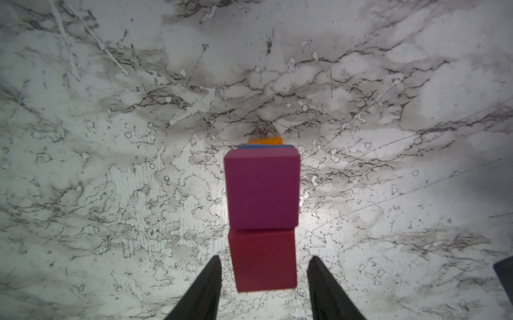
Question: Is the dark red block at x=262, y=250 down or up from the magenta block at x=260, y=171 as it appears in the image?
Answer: down

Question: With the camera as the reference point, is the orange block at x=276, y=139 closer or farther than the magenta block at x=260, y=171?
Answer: farther

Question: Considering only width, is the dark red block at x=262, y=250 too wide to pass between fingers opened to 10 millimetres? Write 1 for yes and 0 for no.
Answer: 1

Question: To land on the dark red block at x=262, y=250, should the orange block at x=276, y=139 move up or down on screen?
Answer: down

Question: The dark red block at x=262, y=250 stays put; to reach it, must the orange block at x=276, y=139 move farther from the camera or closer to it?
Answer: closer

